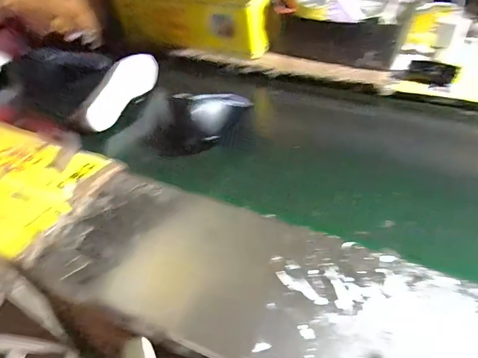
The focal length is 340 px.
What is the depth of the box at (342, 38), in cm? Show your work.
Edges: (267, 32), (397, 46)
Physical span ≈ 33.0 cm
Apparent span = √((397 - 267)² + (46 - 32)²) = 131 px
Depth = focal length · physical span / apparent span = 340 · 33.0 / 131 = 85.6 cm
